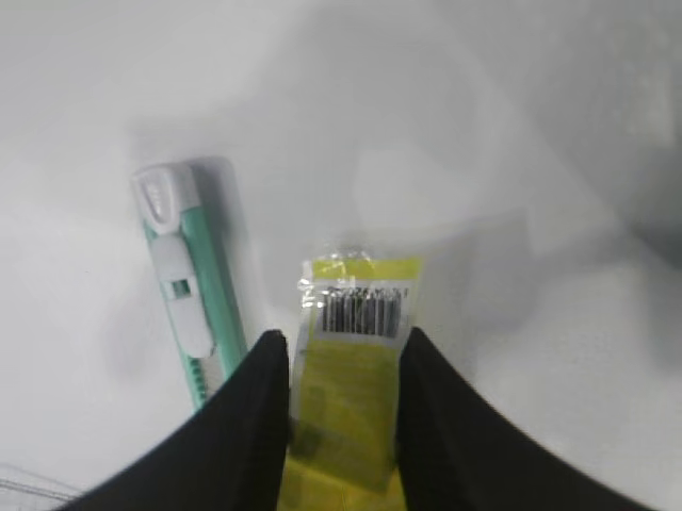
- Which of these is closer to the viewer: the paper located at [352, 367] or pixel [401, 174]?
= paper located at [352, 367]
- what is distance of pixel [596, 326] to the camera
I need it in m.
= 0.136
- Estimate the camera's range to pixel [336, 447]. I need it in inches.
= 4.0
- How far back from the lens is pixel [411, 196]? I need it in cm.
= 13.7
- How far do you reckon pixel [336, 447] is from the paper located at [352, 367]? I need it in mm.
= 15
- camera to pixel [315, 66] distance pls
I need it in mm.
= 134
